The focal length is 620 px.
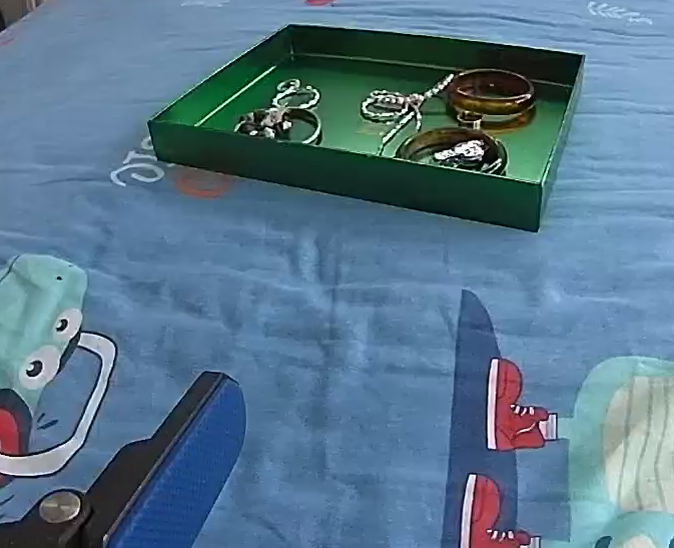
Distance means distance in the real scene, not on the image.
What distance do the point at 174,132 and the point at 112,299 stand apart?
0.145 meters

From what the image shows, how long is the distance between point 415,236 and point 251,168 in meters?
0.136

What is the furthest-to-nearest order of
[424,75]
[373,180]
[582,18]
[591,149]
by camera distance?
[582,18]
[424,75]
[591,149]
[373,180]

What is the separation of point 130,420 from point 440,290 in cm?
18.0

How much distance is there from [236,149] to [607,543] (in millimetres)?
339

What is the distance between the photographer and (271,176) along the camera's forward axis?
0.428 meters

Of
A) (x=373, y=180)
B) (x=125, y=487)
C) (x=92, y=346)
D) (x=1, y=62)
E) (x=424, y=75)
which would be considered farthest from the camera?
(x=1, y=62)

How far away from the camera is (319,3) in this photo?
744 mm

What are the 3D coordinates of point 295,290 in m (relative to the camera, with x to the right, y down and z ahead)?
(-0.023, 0.009, 0.349)

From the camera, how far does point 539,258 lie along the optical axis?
34.0cm

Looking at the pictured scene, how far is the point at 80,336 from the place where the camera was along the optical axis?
34.9 cm

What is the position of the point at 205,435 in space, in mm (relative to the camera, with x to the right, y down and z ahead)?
(-23, 27, 101)

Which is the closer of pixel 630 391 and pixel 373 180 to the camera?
pixel 630 391

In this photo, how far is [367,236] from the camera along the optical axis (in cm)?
37.5

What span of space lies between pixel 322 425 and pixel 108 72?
1.745 feet

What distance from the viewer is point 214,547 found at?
0.802 feet

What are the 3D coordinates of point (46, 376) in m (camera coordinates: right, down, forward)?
(-0.171, 0.061, 0.328)

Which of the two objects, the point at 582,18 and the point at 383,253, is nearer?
the point at 383,253

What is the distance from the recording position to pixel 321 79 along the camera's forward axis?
1.820 feet

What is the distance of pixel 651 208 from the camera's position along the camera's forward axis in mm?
361

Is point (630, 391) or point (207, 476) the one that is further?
point (630, 391)

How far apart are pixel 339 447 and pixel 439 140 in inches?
10.05

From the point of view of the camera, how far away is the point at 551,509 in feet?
0.764
